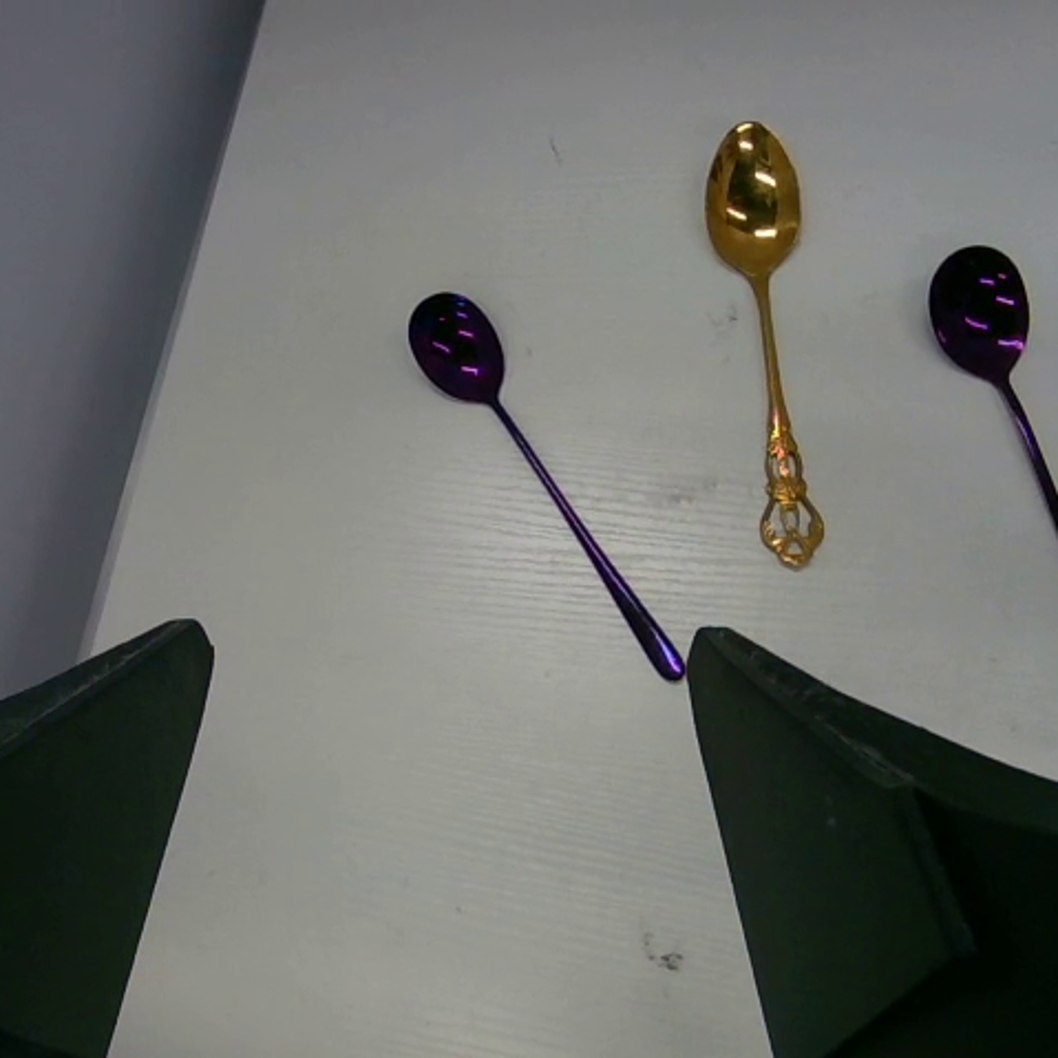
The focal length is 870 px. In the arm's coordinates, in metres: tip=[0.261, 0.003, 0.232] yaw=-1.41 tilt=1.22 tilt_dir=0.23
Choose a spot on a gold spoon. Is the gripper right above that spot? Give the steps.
Gold spoon: at (749, 199)
Spot straight below the gripper: (572, 759)
Error right in the picture: about 0.090 m
Error up in the picture: about 0.239 m
Picture right, in the arm's axes = (cos(yaw), sin(yaw)) = (cos(-1.41), sin(-1.41)) = (0.160, -0.987)
Picture up, in the arm's axes = (-sin(yaw), cos(yaw)) = (0.987, 0.160)
Move = error right * picture right + error up * picture up = 0.090 * (0.160, -0.987) + 0.239 * (0.987, 0.160) = (0.250, -0.051) m
Target = tip + move = (0.261, 0.003) + (0.250, -0.051) = (0.511, -0.048) m
Length of the move = sqrt(0.250^2 + (-0.051)^2) = 0.255 m
Lined up (within 0.02 m)? 0.255 >= 0.02, so no
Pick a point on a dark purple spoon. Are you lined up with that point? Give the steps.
Dark purple spoon: at (456, 343)
Spot straight below the gripper: (572, 759)
Error right in the picture: about -0.045 m
Error up in the picture: about 0.185 m
Picture right, in the arm's axes = (cos(yaw), sin(yaw)) = (cos(-1.41), sin(-1.41)) = (0.160, -0.987)
Picture up, in the arm's axes = (-sin(yaw), cos(yaw)) = (0.987, 0.160)
Move = error right * picture right + error up * picture up = -0.045 * (0.160, -0.987) + 0.185 * (0.987, 0.160) = (0.175, 0.074) m
Target = tip + move = (0.261, 0.003) + (0.175, 0.074) = (0.436, 0.077) m
Length of the move = sqrt(0.175^2 + 0.074^2) = 0.190 m
Lined up (within 0.02 m)? 0.190 >= 0.02, so no
